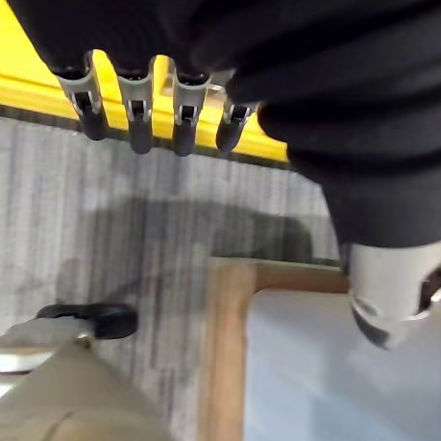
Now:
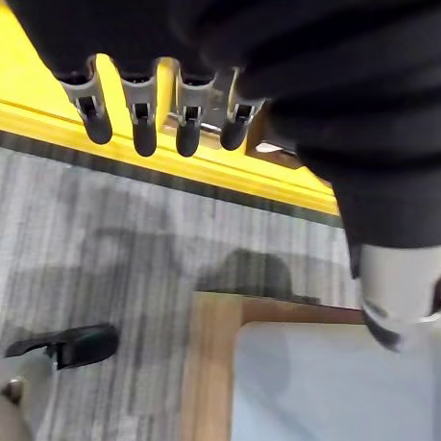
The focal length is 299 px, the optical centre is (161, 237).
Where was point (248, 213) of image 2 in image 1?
[265, 175]
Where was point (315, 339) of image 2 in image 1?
[326, 314]
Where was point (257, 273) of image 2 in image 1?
[275, 236]
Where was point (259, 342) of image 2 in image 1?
[272, 310]
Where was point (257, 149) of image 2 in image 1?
hidden
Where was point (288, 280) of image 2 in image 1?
[309, 242]
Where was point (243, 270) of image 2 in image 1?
[260, 234]
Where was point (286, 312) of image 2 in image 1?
[301, 281]
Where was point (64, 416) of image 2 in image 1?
hidden
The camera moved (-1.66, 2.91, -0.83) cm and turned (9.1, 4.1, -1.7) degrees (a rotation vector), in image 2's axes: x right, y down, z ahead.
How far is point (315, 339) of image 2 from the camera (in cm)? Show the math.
Same point in image 1: (326, 314)
Lens distortion: small
Without the rotation = (326, 314) rotated by (-9.1, -4.1, 1.7) degrees = (304, 368)
Parallax in y = 368 − 339 = 29 px
Pixels from centre = 368 − 237 = 131 px
Depth = (focal length × move down − pixels from centre × move ahead) / parallax = (299 × 2.91 − 131 × (-0.83)) / 29 = (870.09 − (-108.73)) / 29 = 978.82 / 29 = 33.8 cm
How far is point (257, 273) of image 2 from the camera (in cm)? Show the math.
Same point in image 1: (275, 236)
Lens distortion: small
Without the rotation = (275, 236) rotated by (-9.1, -4.1, 1.7) degrees = (252, 286)
Parallax in y = 286 − 273 = 13 px
Pixels from centre = 286 − 237 = 49 px
Depth = (focal length × move down − pixels from centre × move ahead) / parallax = (299 × 2.91 − 49 × (-0.83)) / 13 = (870.09 − (-40.67)) / 13 = 910.76 / 13 = 70.1 cm
